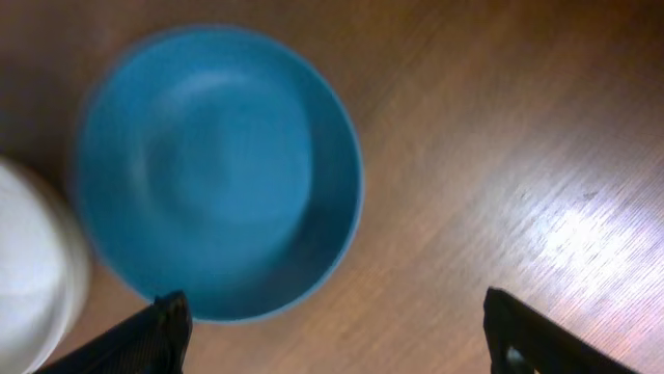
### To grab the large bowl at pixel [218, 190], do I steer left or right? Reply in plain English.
It's left for the large bowl at pixel [218, 190].

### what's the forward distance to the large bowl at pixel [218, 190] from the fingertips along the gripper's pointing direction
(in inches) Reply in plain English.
About 6.8 in.

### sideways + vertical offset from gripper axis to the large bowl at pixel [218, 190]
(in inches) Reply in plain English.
It's 3.6 in to the left and 1.8 in down.

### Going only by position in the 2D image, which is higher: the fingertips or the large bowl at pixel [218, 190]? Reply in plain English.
In the 2D image, the large bowl at pixel [218, 190] appears higher than the fingertips.

